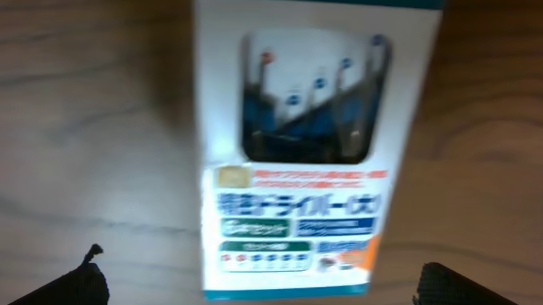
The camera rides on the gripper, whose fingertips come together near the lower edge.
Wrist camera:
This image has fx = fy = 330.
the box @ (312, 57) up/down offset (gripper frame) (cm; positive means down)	-6.0
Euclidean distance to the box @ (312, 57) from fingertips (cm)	8.2
